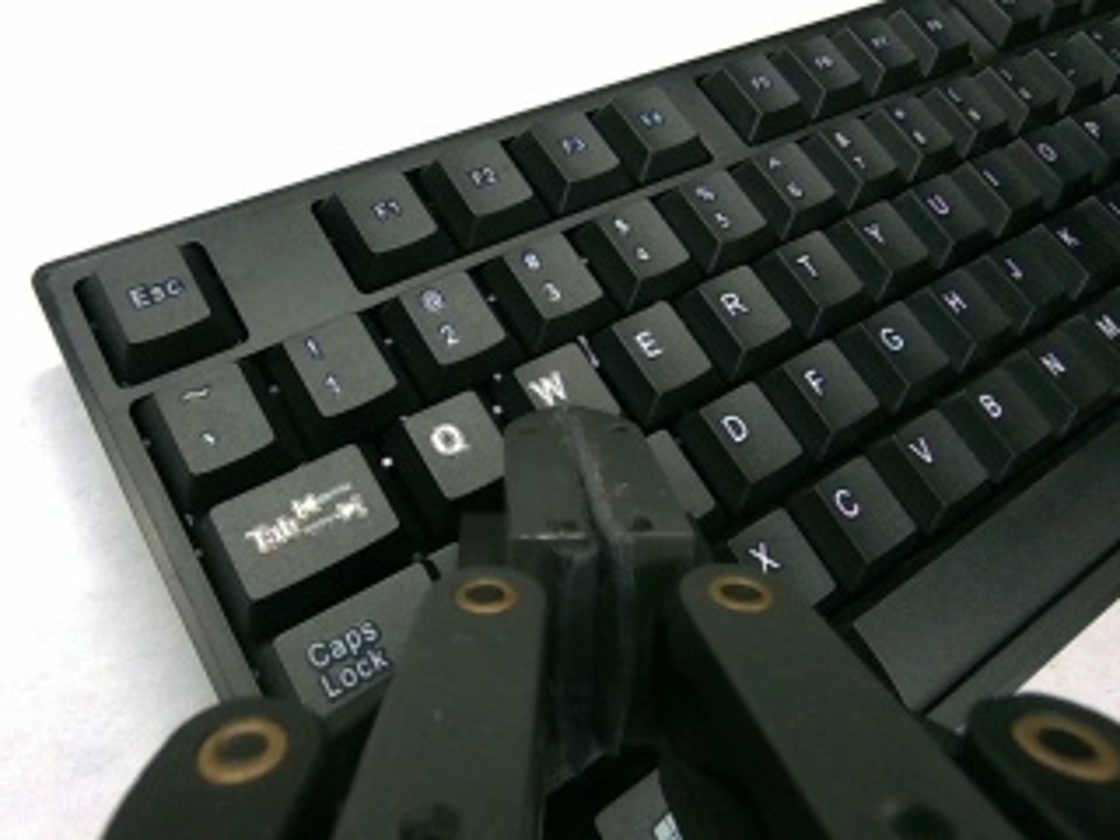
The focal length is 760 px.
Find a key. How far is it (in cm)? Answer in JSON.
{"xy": [299, 540], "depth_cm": 10.0}
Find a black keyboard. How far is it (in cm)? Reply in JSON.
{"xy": [855, 250], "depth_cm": 14.4}
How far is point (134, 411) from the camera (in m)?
0.11
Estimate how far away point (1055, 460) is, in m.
0.14
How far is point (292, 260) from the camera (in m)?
0.12
